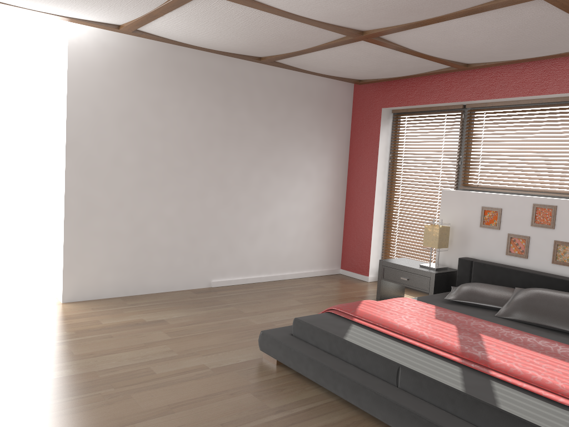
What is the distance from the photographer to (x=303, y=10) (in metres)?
3.25

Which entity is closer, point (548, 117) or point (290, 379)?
point (290, 379)

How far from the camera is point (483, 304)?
3859 mm

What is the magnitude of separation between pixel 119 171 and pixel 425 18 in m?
2.93

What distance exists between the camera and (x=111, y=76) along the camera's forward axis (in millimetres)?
4436

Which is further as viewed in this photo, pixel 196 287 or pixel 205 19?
pixel 196 287

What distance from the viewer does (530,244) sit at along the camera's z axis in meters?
4.36

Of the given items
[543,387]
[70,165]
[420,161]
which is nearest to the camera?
[543,387]

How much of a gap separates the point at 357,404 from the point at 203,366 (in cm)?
107

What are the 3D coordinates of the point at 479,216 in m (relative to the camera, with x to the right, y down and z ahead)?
(1.88, 0.02, 4.75)

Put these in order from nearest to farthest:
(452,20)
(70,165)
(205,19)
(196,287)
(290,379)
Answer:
1. (290,379)
2. (452,20)
3. (205,19)
4. (70,165)
5. (196,287)

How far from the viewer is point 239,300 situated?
15.9 ft

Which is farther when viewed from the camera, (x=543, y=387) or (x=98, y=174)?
(x=98, y=174)

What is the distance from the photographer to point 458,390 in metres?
2.35

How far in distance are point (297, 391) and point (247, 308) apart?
1.70m

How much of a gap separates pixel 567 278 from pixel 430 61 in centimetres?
220

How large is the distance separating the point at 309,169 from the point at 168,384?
354cm

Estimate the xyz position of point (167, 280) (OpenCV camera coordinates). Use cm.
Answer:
(-118, 68, 498)

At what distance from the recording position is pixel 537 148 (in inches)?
180

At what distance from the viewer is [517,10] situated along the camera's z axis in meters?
3.05

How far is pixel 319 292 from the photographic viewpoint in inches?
210

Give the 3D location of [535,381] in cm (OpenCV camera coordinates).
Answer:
(123, 82, 241)

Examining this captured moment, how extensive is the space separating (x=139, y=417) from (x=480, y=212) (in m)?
3.60
